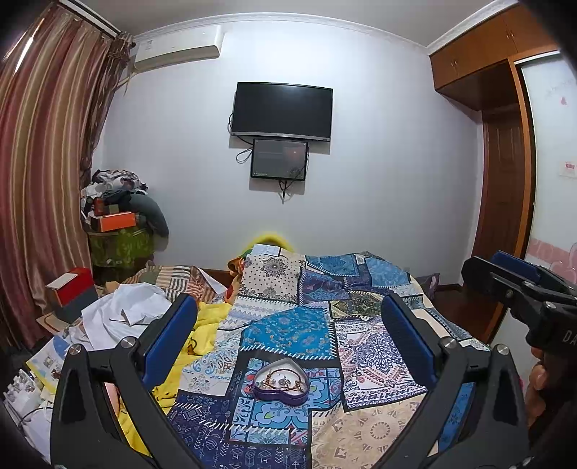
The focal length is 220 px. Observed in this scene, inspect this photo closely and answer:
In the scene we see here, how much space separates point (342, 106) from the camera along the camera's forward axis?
1.52 m

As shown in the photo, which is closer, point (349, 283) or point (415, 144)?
point (349, 283)

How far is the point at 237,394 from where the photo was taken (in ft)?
1.04

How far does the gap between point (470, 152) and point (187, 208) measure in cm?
278.8

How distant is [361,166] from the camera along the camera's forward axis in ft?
5.37

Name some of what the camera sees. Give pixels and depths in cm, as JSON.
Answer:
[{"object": "yellow cloth", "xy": [206, 325], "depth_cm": 56.8}, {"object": "purple heart-shaped box", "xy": [281, 384], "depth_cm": 32.7}, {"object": "black TV", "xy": [282, 110], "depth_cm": 145.2}, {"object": "patchwork blanket", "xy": [375, 354], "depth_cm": 38.4}]

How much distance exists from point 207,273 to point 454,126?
2.49m

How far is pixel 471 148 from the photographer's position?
161.6 centimetres

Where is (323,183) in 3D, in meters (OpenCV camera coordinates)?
(0.260, -0.372, 1.658)

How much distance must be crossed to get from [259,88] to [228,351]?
65.50 inches

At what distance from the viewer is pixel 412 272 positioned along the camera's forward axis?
1.87 m

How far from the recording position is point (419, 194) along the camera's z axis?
5.588 ft

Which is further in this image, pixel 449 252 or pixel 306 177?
pixel 449 252

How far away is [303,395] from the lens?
0.30 meters

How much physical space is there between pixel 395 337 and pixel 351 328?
0.47 meters

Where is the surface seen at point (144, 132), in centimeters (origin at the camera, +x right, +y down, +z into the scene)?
(-125.5, -86.7, 148.2)

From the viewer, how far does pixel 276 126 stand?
1478 millimetres
